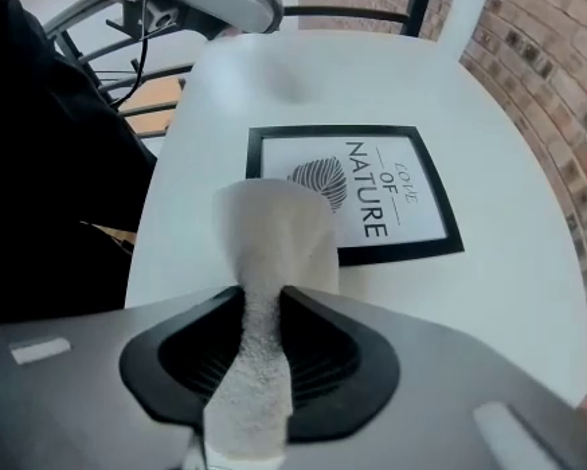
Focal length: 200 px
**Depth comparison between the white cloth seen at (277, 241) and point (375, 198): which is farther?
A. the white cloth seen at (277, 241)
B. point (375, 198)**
B

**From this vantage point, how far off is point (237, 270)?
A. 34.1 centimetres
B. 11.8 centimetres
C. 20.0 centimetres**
B

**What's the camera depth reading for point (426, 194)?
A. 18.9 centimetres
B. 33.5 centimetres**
A

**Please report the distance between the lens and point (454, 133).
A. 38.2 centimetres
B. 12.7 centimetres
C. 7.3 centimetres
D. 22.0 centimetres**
D

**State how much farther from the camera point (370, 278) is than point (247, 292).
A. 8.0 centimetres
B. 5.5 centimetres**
B

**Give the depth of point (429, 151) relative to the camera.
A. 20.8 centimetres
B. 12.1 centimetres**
A

